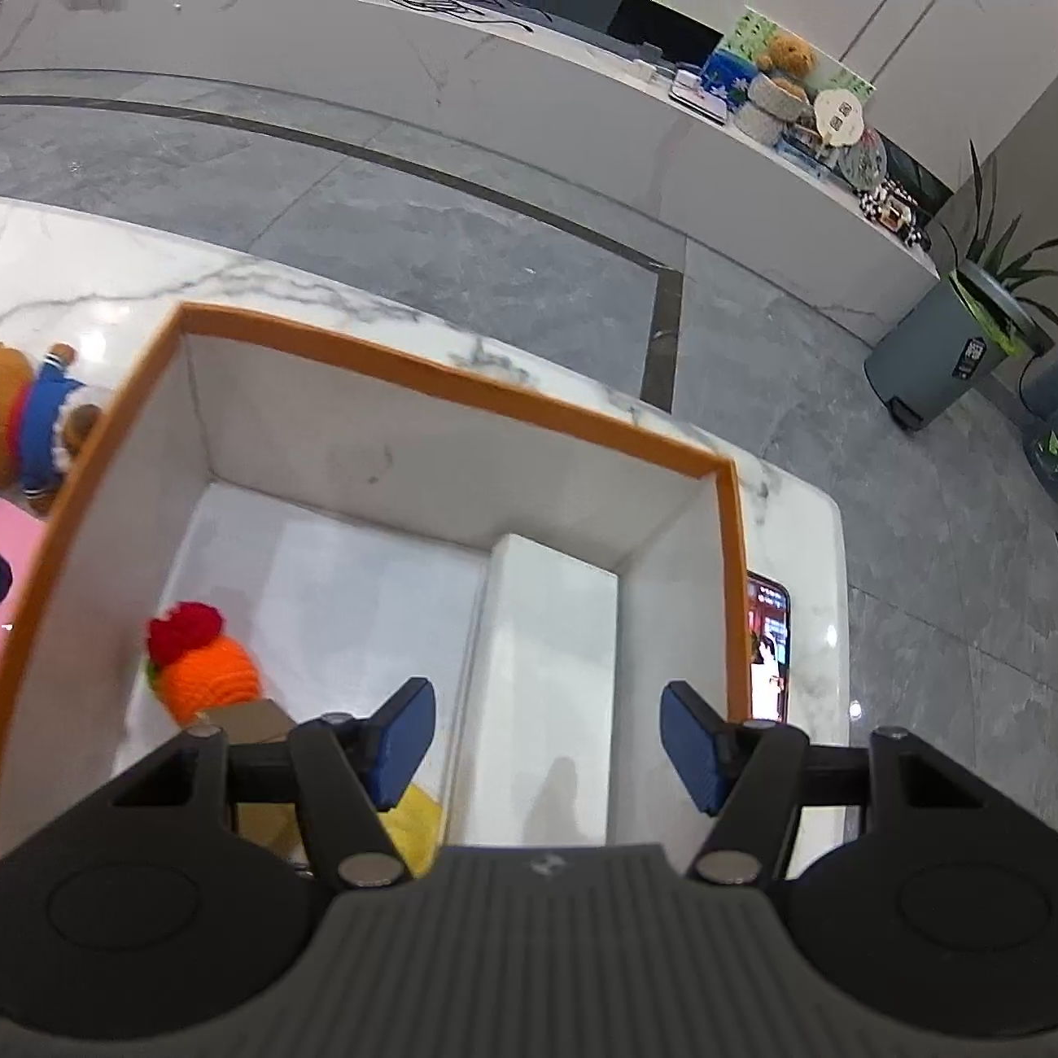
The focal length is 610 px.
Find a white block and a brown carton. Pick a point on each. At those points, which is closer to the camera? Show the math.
White block: at (546, 676), depth ≈ 25.1 cm
Brown carton: at (253, 721), depth ≈ 19.0 cm
Depths: 19.0 < 25.1
Answer: brown carton
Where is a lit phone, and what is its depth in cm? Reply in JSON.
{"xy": [770, 644], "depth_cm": 32.9}
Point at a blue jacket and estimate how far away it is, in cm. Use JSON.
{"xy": [41, 423], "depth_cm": 19.2}
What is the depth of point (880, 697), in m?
0.908
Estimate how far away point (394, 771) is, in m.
0.104
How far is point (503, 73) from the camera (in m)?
1.051
